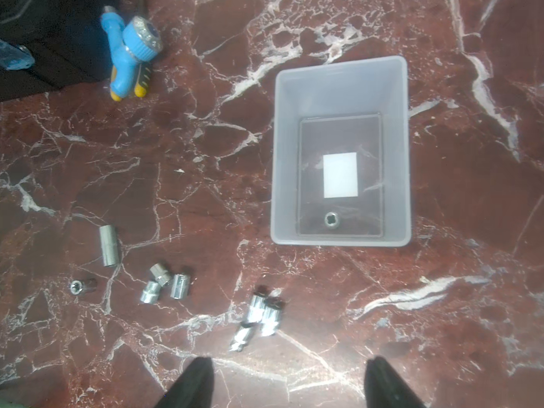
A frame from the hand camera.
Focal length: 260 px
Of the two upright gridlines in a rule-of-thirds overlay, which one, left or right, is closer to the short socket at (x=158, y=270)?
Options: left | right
left
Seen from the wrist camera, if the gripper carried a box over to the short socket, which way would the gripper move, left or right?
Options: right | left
left
